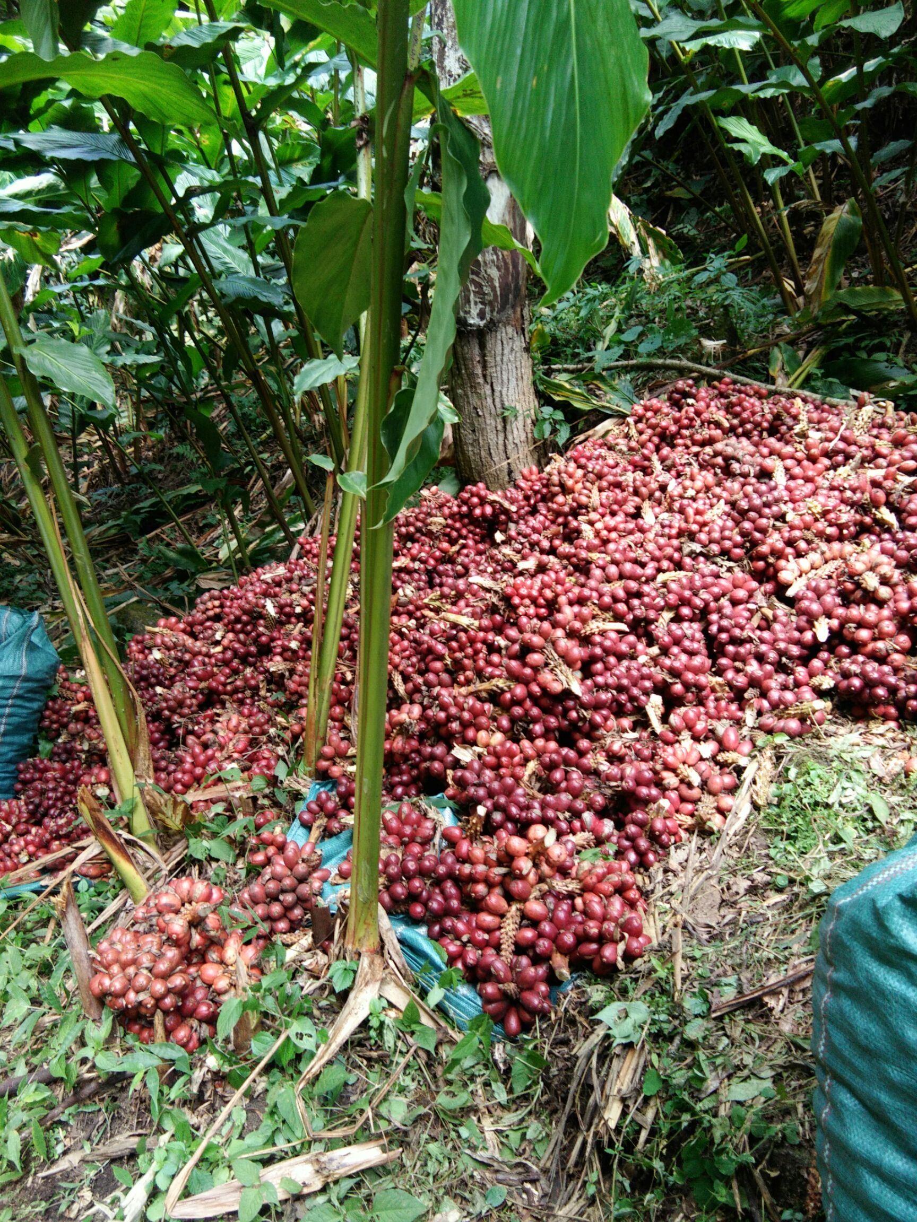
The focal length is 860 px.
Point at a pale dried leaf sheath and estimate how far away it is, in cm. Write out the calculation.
Position in the image: (77, 949)
Endpoints: (65, 879), (95, 1022)
Apparent size = √((95 − 65)² + (1022 − 879)²) = 146 px
True size ≈ 15.0 cm
Depth = focal length × true size ÷ apparent size = 860 × 15.0 ÷ 146 = 88.4 cm
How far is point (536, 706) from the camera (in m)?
1.068
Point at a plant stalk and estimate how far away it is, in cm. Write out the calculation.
Position in the image: (350, 501)
Endpoints: (311, 775), (355, 57)
Apparent size = √((355 − 311)² + (775 − 57)²) = 719 px
True size ≈ 86.2 cm
Depth = focal length × true size ÷ apparent size = 860 × 86.2 ÷ 719 = 103.1 cm
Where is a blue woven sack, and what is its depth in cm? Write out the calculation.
Position in the image: (401, 923)
Endpoints: (306, 796), (499, 1038)
Apparent size = √((499 − 306)² + (1038 − 796)²) = 310 px
True size ≈ 32.9 cm
Depth = focal length × true size ÷ apparent size = 860 × 32.9 ÷ 310 = 91.3 cm
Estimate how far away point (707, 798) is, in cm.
98.5
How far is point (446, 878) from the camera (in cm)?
92.4
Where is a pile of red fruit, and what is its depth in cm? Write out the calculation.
Position in the image: (174, 963)
Endpoints: (126, 1027), (223, 893)
Apparent size = √((223 − 126)² + (1027 − 893)²) = 165 px
True size ≈ 16.9 cm
Depth = focal length × true size ÷ apparent size = 860 × 16.9 ÷ 165 = 88.1 cm
